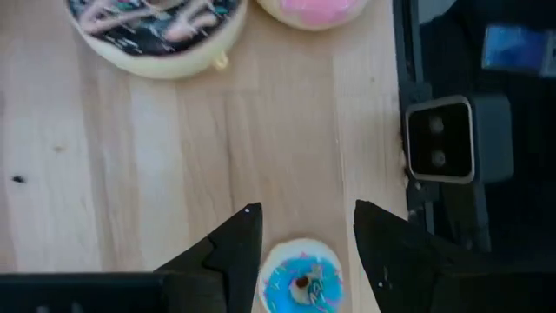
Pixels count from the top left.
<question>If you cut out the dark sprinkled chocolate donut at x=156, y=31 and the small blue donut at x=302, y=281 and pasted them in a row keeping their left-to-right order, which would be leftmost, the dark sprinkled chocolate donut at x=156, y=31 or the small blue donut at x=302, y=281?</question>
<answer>The dark sprinkled chocolate donut.</answer>
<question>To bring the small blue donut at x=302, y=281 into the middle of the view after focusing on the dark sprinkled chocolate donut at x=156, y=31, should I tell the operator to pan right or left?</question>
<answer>Right.</answer>
